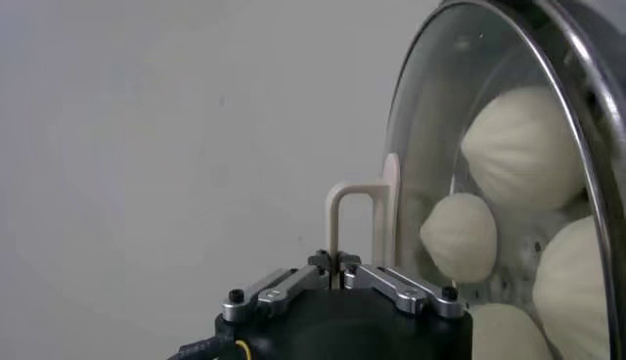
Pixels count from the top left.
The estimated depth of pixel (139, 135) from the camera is 53.4 cm.
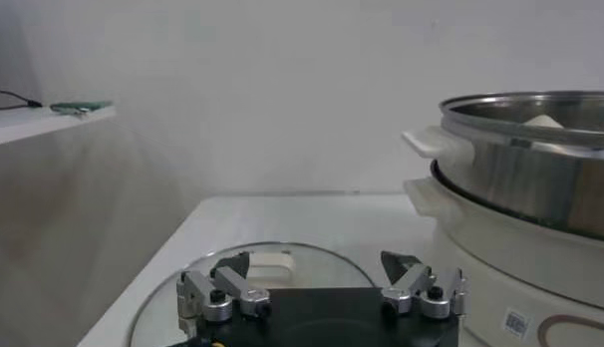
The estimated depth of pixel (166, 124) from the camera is 66.8 cm.
